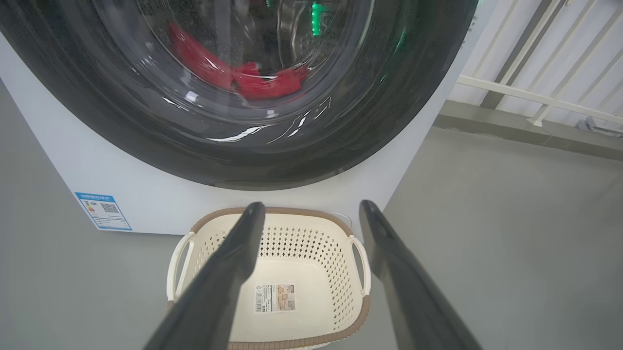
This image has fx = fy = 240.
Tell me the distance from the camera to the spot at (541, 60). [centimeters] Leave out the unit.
114.5

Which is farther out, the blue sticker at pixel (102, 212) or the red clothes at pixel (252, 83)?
blue sticker

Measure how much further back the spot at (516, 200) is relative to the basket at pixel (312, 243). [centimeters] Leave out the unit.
31.6

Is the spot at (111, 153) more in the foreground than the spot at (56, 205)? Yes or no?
Yes

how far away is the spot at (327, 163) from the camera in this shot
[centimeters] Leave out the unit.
33.0

